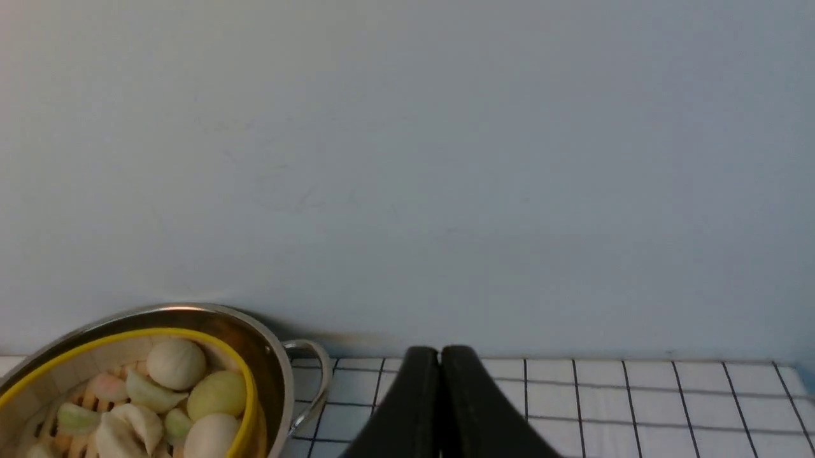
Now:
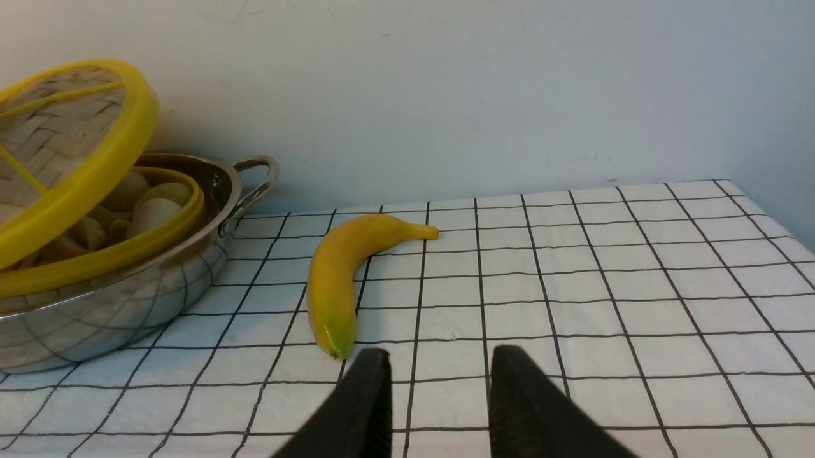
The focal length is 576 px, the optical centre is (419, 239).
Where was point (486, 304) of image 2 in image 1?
out of view
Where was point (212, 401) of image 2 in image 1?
out of view
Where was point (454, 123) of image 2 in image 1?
[511, 301]
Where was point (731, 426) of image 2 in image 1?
out of view
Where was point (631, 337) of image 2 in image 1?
out of view
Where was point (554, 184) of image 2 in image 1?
[608, 350]
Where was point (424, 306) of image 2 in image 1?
out of view
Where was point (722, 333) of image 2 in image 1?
out of view
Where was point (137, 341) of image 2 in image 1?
out of view
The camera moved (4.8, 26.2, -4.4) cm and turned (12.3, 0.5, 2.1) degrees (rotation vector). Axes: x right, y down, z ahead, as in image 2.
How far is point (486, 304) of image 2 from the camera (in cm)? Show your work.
Same point in image 1: out of view, so can't triangulate
Estimated depth ≈ 39.9 cm
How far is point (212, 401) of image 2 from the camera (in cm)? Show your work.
Same point in image 1: out of view, so can't triangulate
Estimated depth ≈ 34.5 cm
